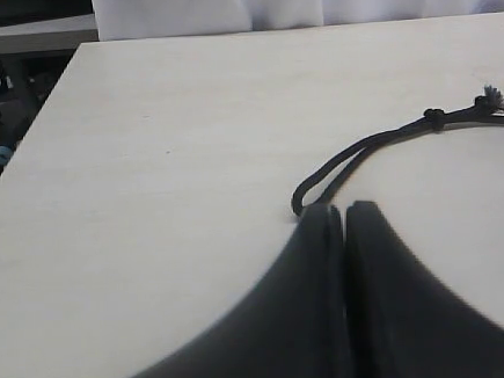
Operator: Relative to the gripper, how far over to the left or right is the knot at (435, 115)?
A) right by 8 cm
B) left by 8 cm
Robot: A) right by 8 cm
Operator: If I'm looking through this camera, how far away is the knot at (435, 115)?
A) 29 cm
B) 49 cm
C) 17 cm
Robot: B) 49 cm
